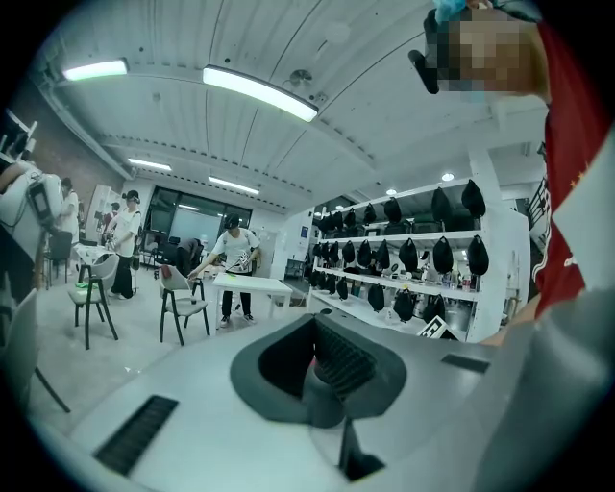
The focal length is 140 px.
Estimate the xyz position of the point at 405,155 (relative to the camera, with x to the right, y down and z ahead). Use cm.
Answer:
(148.9, -140.0, 183.0)

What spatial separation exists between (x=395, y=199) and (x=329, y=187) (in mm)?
2277

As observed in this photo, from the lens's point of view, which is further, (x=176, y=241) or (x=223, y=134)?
(x=176, y=241)

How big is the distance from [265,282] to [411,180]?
11.565 ft

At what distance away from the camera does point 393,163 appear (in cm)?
198.5

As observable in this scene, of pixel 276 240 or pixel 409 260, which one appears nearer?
pixel 409 260

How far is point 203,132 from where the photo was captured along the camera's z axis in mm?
1781

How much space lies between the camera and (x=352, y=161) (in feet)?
7.64

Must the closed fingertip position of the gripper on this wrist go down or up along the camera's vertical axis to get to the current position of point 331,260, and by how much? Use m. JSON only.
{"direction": "down", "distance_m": 0.168}

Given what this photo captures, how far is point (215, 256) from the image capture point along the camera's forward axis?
5.504ft

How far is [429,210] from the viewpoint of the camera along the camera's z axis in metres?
1.36

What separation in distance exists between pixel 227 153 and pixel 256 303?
3188mm

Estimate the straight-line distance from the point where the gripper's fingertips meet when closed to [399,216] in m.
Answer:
1.42

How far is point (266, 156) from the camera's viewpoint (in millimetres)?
2474

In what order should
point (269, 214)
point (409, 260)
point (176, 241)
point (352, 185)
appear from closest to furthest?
point (409, 260)
point (352, 185)
point (176, 241)
point (269, 214)

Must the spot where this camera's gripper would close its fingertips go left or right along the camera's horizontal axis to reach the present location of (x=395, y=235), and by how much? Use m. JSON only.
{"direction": "right", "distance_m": 0.778}

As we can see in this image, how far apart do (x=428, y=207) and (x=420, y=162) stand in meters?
1.02

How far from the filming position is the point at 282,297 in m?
3.25

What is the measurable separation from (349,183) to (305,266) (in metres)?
3.29

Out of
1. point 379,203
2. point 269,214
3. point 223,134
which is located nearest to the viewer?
point 379,203

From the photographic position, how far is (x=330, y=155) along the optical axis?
2.26m

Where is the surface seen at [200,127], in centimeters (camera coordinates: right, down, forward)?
(-182.1, -194.1, 166.1)

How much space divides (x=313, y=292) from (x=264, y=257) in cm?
291.1

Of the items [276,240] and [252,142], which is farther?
[276,240]

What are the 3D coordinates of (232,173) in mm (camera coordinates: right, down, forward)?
(-1743, -1580, 2823)

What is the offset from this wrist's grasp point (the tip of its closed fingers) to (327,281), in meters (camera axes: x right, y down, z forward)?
(0.212, 0.427, 1.727)

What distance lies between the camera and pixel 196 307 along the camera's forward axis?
1172mm
